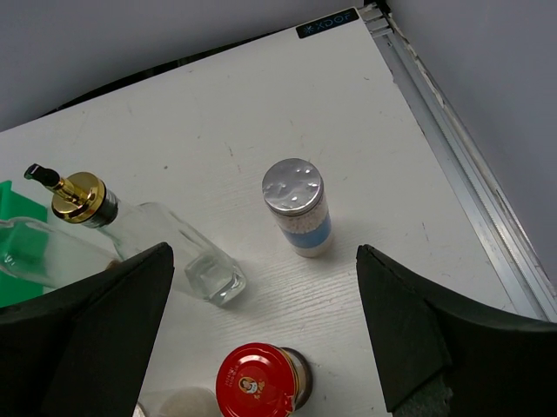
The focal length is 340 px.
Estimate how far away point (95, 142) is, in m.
0.610
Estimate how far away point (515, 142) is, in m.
0.406
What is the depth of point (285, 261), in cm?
44.7
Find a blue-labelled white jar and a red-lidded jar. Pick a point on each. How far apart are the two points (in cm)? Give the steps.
Blue-labelled white jar: pixel (292, 182), depth ≈ 31.8 cm
Red-lidded jar: pixel (264, 380), depth ≈ 27.0 cm
Difference across the image ≈ 16.3 cm
Depth difference = 31.8 - 27.0 = 4.8 cm
Total distance = √(difference across the image² + depth difference²) = √(16.3² + 4.8²) = 17.0 cm
